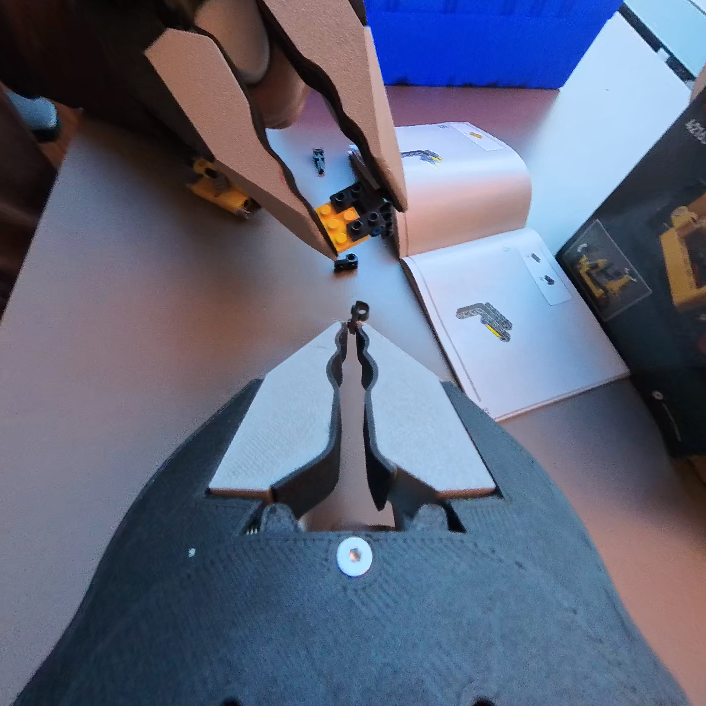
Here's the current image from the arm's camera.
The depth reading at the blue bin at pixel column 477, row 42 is 10 in.
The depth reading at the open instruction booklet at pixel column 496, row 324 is 7 in.
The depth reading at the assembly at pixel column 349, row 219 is 5 in.
